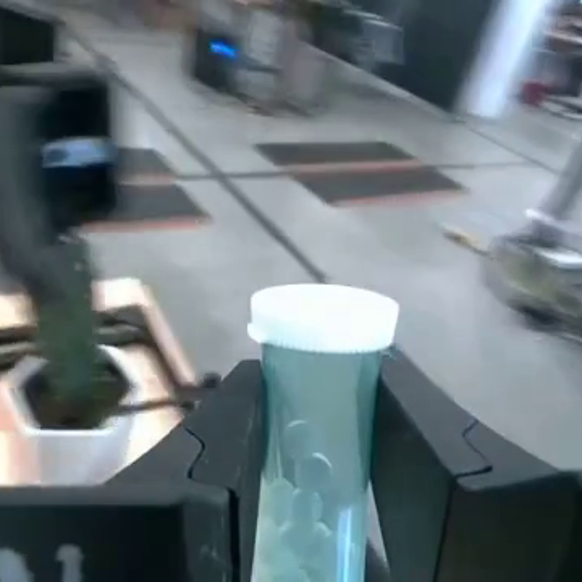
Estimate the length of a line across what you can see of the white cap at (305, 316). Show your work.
Real span ≈ 2.6 cm
Edge pixels: (252, 312), (394, 324)
Apparent span = √((394 - 252)² + (324 - 312)²) = 143 px
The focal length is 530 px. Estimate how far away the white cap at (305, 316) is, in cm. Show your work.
Distance = focal length × real span / apparent span = 530 × 2.6 / 143 = 9.6 cm
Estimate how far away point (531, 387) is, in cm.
238.2
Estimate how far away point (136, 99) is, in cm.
458.4
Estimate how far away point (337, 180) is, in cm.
392.0
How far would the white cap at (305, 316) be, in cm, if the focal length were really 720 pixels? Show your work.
Distance = focal length × real span / apparent span = 720 × 2.6 / 143 = 13.1 cm
